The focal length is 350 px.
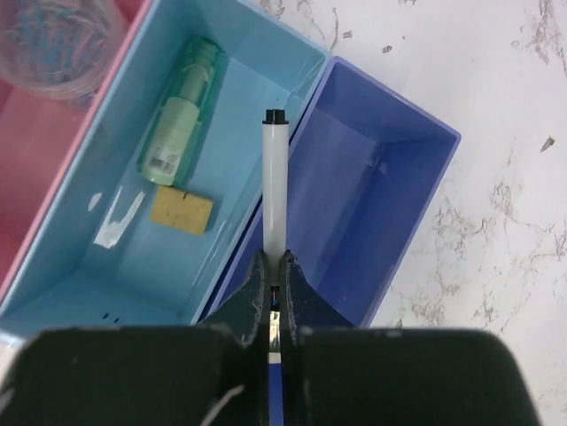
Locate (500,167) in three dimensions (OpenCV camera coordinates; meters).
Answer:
(0.158, -0.034, 0.249)

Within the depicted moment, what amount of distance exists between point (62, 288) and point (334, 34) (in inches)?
8.66

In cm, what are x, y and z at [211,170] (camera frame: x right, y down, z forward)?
(-4.3, -2.6, 21.2)

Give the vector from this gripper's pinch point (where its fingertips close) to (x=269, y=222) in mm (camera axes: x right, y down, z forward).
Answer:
(-3, -17, -8)

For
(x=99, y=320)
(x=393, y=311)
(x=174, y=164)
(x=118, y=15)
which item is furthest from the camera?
(x=393, y=311)

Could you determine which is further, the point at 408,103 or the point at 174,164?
the point at 174,164

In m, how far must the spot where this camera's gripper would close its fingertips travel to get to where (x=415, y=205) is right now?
0.08

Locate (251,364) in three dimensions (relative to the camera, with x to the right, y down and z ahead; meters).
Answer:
(-0.004, 0.020, 0.047)

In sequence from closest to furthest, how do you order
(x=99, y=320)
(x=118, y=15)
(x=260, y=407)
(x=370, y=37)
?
(x=260, y=407) < (x=118, y=15) < (x=99, y=320) < (x=370, y=37)

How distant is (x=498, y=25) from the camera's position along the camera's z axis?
239 millimetres

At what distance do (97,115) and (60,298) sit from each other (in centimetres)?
9.8

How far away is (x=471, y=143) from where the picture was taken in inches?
9.60

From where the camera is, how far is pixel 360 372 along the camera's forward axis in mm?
32

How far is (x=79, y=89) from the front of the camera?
15.0 cm

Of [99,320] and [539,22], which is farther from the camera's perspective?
[539,22]

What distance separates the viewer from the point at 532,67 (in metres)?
0.25

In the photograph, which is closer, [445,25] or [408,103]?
[408,103]

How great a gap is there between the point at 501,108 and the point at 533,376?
0.21m

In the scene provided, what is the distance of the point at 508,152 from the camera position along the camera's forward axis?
24.9 centimetres

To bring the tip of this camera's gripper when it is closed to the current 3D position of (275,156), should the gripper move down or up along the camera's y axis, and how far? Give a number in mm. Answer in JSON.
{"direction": "up", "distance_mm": 42}

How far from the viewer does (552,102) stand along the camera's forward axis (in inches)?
9.90

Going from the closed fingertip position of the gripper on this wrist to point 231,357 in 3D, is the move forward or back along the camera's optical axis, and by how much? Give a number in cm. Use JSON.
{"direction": "back", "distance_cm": 10.6}

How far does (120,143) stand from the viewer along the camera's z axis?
17.4cm

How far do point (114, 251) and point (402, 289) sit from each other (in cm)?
19.3

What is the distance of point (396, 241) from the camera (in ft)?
0.57

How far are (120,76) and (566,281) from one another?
0.33 m

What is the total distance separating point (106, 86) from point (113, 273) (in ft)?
0.39
